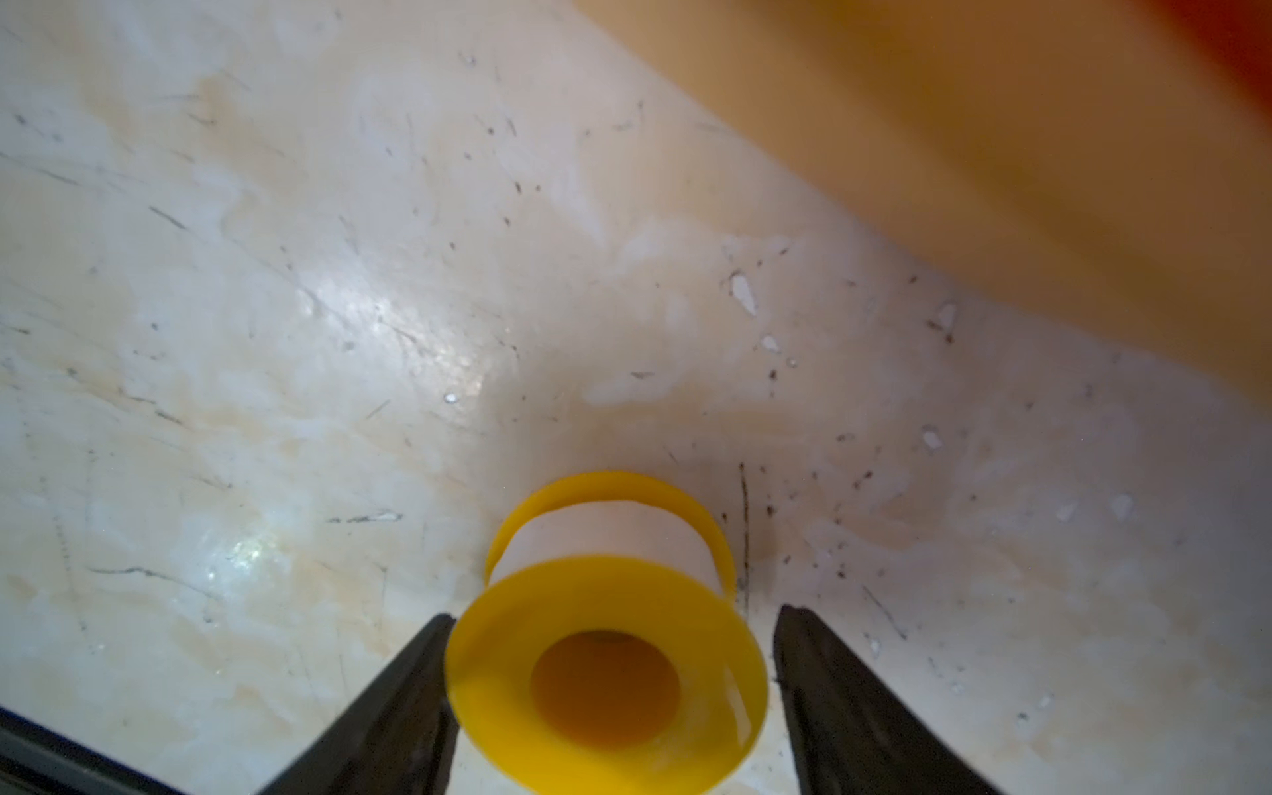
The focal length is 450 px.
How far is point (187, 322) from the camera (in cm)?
8.8
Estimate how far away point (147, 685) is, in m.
0.115
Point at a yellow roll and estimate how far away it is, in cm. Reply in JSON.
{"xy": [625, 727], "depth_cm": 8.4}
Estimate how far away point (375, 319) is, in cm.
8.7
